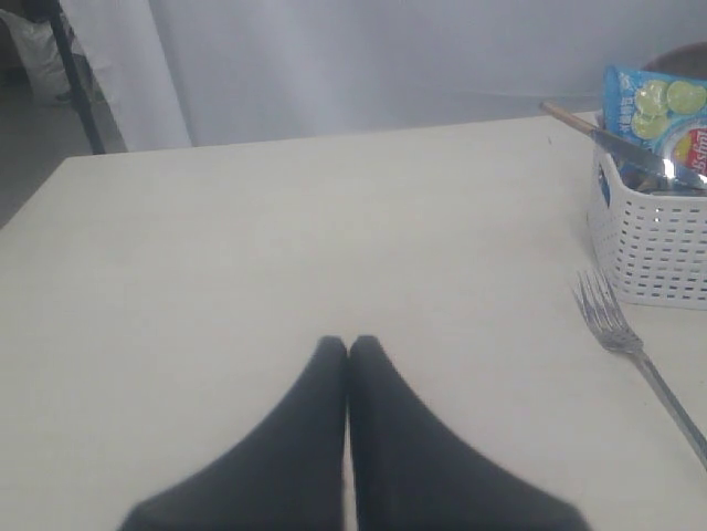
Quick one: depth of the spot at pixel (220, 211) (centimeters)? 55 centimeters
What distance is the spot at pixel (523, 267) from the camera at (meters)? 0.44 meters
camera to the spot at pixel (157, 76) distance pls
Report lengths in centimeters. 81 centimeters
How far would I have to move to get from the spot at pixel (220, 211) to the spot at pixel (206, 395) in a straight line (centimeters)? 24 centimeters
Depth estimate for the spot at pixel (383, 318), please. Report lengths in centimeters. 40 centimeters
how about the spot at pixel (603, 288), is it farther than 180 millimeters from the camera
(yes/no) Yes
